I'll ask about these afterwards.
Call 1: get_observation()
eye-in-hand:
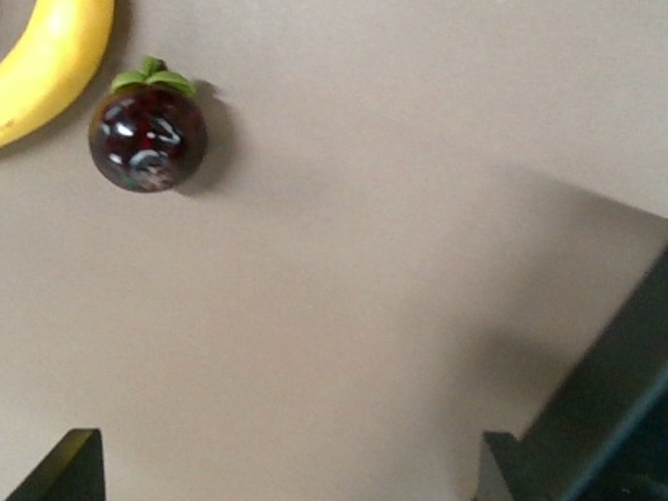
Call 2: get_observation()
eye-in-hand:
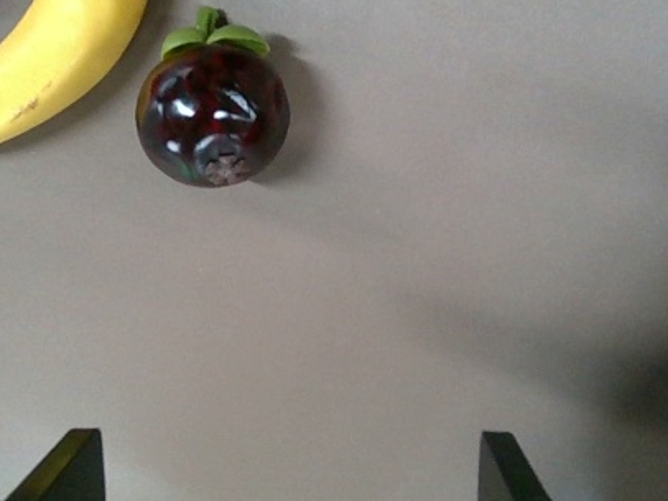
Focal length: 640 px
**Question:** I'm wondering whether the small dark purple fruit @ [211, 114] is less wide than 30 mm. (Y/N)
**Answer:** N

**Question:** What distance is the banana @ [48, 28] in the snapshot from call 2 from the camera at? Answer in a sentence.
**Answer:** The banana @ [48, 28] in the snapshot from call 2 appears at a camera distance of 261 mm.

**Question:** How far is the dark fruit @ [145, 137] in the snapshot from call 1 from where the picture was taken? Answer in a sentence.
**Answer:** The dark fruit @ [145, 137] in the snapshot from call 1 is at a depth of 319 mm.

